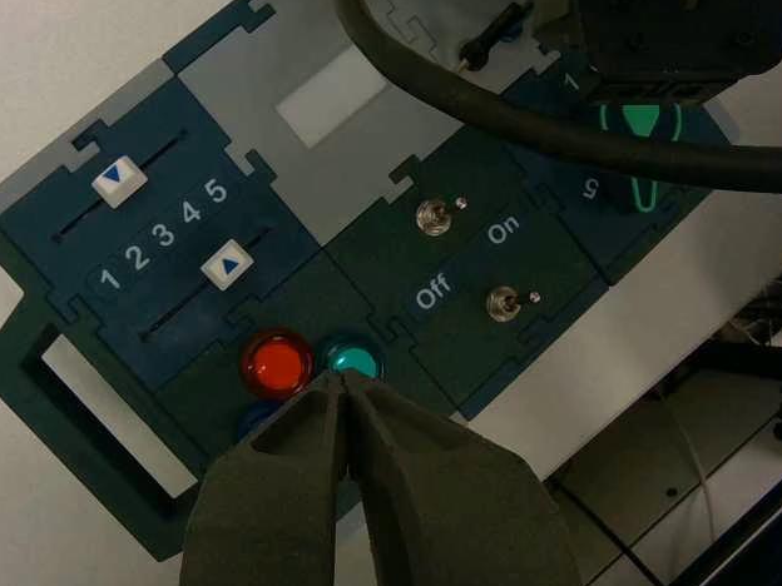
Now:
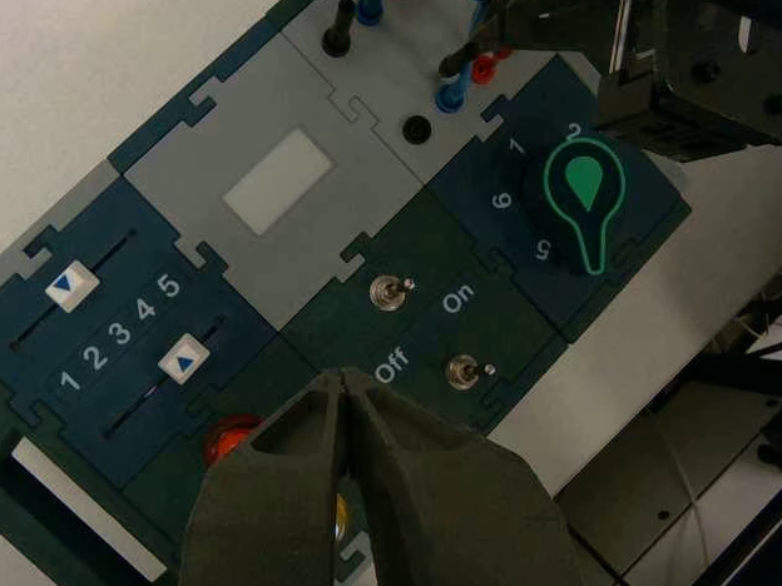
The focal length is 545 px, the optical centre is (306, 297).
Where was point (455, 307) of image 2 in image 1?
[500, 238]
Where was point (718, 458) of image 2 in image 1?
[729, 440]
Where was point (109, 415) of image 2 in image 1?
[147, 317]
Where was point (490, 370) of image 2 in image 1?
[535, 297]
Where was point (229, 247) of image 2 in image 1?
[279, 157]
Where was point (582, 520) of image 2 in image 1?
[588, 493]
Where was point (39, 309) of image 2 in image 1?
[84, 203]
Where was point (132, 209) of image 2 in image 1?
[184, 110]
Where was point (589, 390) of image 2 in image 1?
[614, 351]
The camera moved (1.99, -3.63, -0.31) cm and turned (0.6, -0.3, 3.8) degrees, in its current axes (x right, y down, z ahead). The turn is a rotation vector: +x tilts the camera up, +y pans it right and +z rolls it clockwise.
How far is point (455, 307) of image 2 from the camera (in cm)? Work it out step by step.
Match in image 1: (500, 238)
Lens distortion: small
Corrected for the turn = (500, 238) rotated by (-0.6, 0.3, -3.8) degrees = (499, 231)
Disparity in y = 231 - 307 = -76 px
Pixels from centre = 231 - 297 = -66 px
Depth = (focal length * move down - pixels from centre * move ahead) / disparity = (545 * (-3.63) - (-66) * (-0.31)) / (-76) = (-1978.35 - 20.46) / (-76) = -1998.81 / (-76) = 26.3 cm
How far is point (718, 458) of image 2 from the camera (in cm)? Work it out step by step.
Match in image 1: (729, 440)
Lens distortion: small
Corrected for the turn = (729, 440) rotated by (-0.6, 0.3, -3.8) degrees = (743, 418)
Disparity in y = 418 - 458 = -40 px
Pixels from centre = 418 - 297 = 121 px
Depth = (focal length * move down - pixels from centre * move ahead) / disparity = (545 * (-3.63) - 121 * (-0.31)) / (-40) = (-1978.35 - (-37.51)) / (-40) = -1940.84 / (-40) = 48.5 cm
